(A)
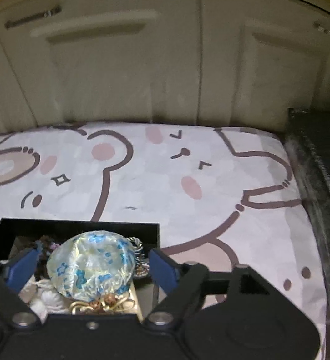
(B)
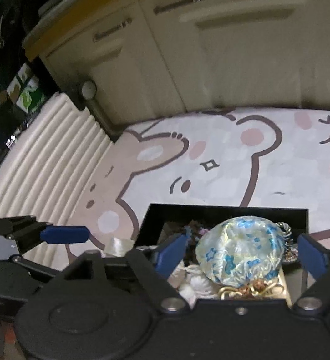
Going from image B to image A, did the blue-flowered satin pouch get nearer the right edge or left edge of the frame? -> left edge
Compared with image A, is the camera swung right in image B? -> no
